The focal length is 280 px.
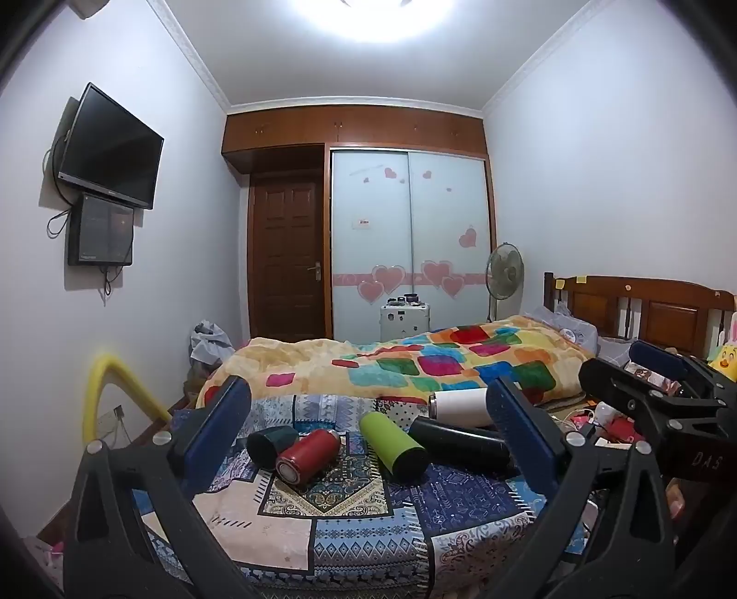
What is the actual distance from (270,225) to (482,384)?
265.7 cm

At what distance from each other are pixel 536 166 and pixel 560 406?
1681 millimetres

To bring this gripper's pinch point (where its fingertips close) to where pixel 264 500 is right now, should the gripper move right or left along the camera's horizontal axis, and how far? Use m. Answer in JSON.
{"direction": "left", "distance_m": 0.153}

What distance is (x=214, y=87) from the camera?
161.9cm

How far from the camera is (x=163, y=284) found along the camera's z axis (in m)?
1.413

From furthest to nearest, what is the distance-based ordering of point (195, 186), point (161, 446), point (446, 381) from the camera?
point (195, 186) → point (446, 381) → point (161, 446)

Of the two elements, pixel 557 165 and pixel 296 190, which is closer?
pixel 557 165

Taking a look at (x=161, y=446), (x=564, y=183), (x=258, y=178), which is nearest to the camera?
(x=161, y=446)

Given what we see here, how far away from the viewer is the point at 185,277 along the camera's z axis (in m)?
1.694

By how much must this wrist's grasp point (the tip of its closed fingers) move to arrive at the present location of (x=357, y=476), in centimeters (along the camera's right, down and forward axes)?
(-1.9, 25.4, 26.0)

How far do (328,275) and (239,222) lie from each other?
4.324 feet

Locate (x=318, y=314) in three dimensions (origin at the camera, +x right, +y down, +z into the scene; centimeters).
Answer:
(-53.6, 18.1, 292.7)

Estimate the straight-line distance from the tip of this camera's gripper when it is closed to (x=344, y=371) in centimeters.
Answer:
76.0

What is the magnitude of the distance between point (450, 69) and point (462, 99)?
50.3 cm

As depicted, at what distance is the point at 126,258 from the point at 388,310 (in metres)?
1.708

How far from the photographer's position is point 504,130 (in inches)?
78.03

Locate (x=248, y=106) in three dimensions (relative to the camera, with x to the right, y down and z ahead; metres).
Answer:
(-1.148, -1.814, 2.075)

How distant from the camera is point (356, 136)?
2.230 metres

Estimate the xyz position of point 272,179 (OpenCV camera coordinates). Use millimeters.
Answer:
(-1065, -1285, 2801)

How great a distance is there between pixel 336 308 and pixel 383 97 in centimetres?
201.2

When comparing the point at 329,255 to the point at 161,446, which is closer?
the point at 161,446

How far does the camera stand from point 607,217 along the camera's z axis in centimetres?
107.6

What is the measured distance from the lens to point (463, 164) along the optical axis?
2352 mm

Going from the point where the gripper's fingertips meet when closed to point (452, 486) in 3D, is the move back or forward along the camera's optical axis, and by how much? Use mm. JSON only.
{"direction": "forward", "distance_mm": 212}

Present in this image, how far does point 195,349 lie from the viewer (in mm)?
1606

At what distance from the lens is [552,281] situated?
5.309ft

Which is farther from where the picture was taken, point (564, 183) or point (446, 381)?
point (564, 183)
